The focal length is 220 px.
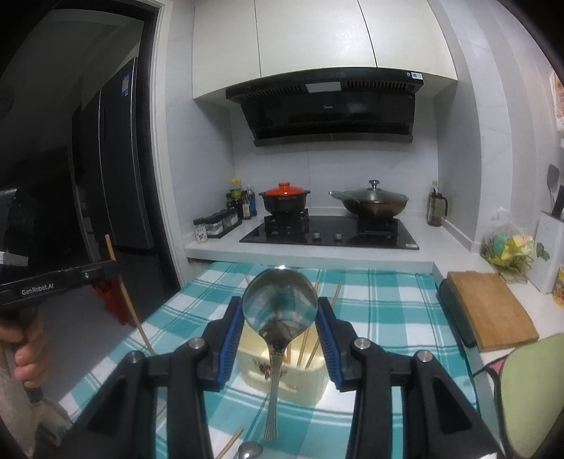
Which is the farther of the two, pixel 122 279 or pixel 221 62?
pixel 122 279

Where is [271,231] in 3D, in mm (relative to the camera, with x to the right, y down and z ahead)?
(-33, -59, 997)

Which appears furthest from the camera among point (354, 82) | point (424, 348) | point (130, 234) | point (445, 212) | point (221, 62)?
point (130, 234)

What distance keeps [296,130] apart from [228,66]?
50.0 cm

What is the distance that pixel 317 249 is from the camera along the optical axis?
80.1 cm

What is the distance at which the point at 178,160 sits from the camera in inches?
33.61

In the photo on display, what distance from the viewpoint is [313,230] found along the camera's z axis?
3.207 ft

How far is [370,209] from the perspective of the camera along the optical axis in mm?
802

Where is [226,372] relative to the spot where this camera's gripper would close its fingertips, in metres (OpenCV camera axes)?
(-0.022, 0.015, -0.054)

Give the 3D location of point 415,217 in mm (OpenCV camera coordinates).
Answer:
(799, -158, 1081)

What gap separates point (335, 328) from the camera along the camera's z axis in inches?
3.67

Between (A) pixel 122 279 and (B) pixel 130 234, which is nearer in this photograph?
(B) pixel 130 234

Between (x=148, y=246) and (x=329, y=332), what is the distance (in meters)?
1.098

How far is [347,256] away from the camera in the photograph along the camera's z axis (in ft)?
2.375

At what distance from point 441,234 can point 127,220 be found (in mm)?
1594

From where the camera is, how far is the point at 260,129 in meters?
1.052

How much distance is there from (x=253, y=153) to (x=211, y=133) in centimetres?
30.8

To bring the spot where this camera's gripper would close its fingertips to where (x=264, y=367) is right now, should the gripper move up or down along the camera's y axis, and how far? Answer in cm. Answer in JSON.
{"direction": "down", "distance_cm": 15.2}

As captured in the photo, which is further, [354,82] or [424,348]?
[354,82]

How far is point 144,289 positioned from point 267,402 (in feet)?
3.666

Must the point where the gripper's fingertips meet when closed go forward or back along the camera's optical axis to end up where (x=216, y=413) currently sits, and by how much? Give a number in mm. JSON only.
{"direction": "forward", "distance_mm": 164}

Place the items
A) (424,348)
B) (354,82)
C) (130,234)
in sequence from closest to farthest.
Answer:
(424,348) → (354,82) → (130,234)

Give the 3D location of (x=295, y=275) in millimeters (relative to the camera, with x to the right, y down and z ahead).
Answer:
(9, 16, 112)

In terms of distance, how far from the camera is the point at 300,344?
42.4 centimetres

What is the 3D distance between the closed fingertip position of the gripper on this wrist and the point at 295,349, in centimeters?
36.4

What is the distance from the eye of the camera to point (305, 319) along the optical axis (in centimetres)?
10.8

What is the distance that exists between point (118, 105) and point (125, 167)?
369 millimetres
